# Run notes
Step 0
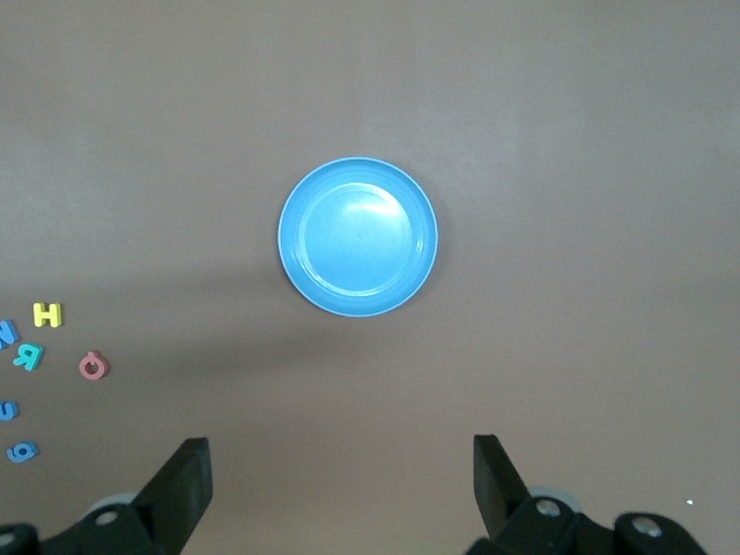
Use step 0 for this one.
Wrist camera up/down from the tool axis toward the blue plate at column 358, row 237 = up
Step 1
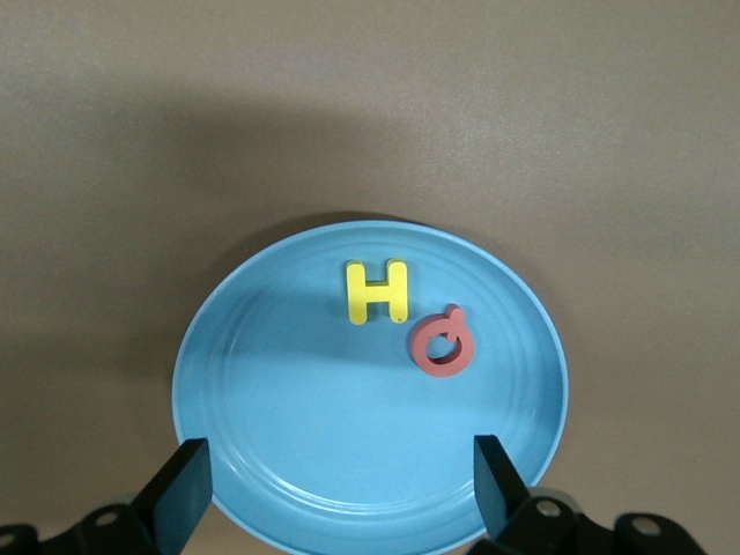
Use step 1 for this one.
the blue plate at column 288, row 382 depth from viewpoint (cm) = 24
